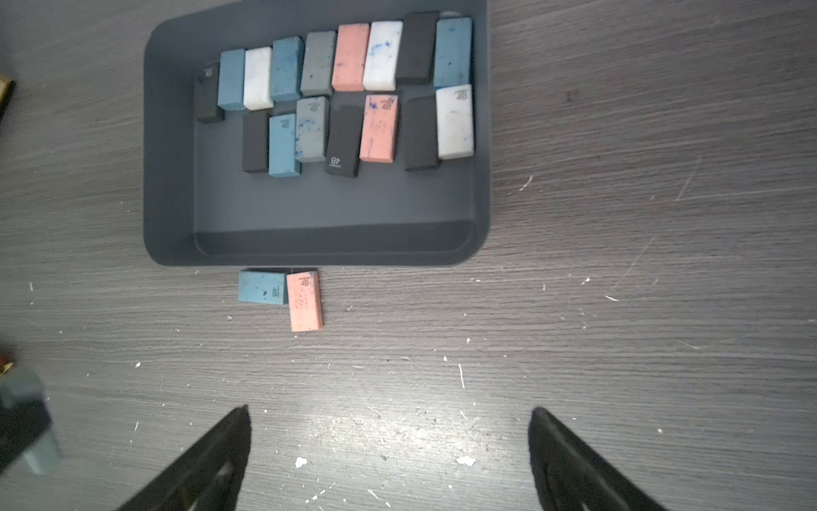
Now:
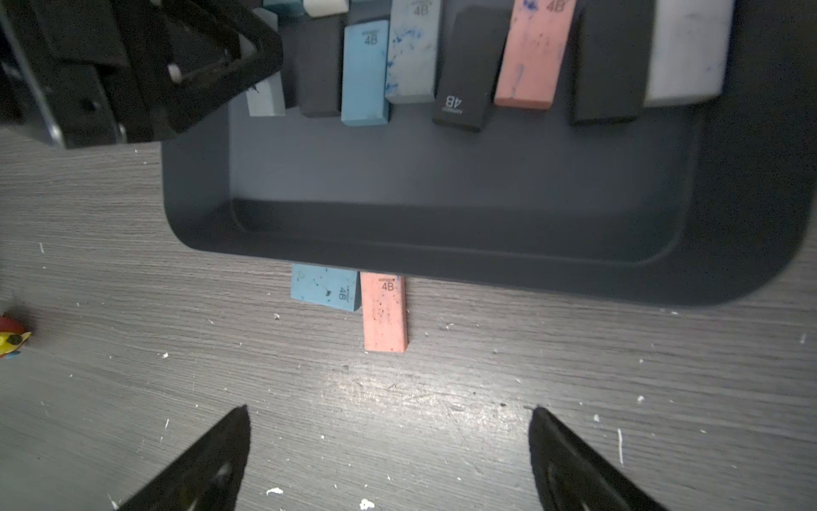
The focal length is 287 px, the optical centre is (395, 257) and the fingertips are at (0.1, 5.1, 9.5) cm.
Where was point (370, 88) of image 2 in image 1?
[286, 153]
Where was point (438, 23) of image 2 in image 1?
[324, 116]
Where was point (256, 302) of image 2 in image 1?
[213, 309]
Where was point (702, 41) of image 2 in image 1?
[460, 124]
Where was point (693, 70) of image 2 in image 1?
[458, 139]
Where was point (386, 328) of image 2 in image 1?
[305, 313]
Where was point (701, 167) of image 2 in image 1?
[474, 191]
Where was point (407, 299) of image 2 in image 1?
[321, 292]
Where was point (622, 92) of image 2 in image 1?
[427, 151]
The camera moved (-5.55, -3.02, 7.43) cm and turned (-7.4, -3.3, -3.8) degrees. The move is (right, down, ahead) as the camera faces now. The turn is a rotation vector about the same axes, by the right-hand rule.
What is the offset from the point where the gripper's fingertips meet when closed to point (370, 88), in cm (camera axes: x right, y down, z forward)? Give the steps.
In image 1: (286, 153)
Lens distortion: small
Without the rotation = (286, 153) rotated by (7.4, 3.3, 3.8) degrees = (307, 104)
Shift in x = 307 - 370 = -63 px
Pixels from centre = 307 - 395 = -88 px
Depth = (focal length * move right - pixels from centre * move ahead) / shift = (287 * (-5.55) - (-88) * 7.43) / (-63) = (-1592.85 - (-653.84)) / (-63) = -939.01 / (-63) = 14.9 cm
Right of the camera: about -1.3 cm
Down from the camera: about -8.2 cm
Offset = (right, down, depth) - fingertips = (-1.3, -8.2, 14.9) - (0.1, 5.1, 9.5) = (-1.4, -13.3, 5.4) cm
If I closed now, would that point be between the fingertips? no
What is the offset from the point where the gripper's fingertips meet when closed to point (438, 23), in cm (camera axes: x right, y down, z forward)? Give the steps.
In image 1: (324, 116)
Lens distortion: small
Without the rotation = (324, 116) rotated by (7.4, 3.3, 3.8) degrees = (348, 64)
Shift in x = 348 - 438 = -90 px
Pixels from centre = 348 - 395 = -47 px
Depth = (focal length * move right - pixels from centre * move ahead) / shift = (287 * (-5.55) - (-47) * 7.43) / (-90) = (-1592.85 - (-349.21)) / (-90) = -1243.64 / (-90) = 13.8 cm
Right of the camera: about 2.1 cm
Down from the camera: about -10.5 cm
Offset = (right, down, depth) - fingertips = (2.1, -10.5, 13.8) - (0.1, 5.1, 9.5) = (2.0, -15.6, 4.3) cm
If I closed now, would that point be between the fingertips? no
